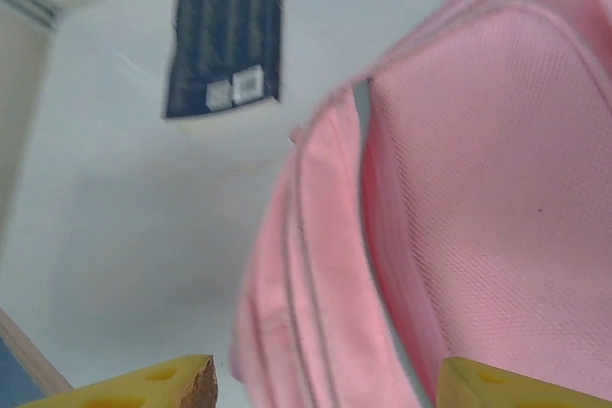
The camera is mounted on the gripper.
To remove the part of the bag near (484, 192) from the shot by discarding one half, right or left, which half goes?
right
If the gripper closed right now aiming at the dark booklet, on which side of the dark booklet, from the camera's view, would the gripper close, left or right?
right
With the least rotation, the arm should get the bag near (484, 192) off the edge of the image. Should the camera yaw right or left?
left
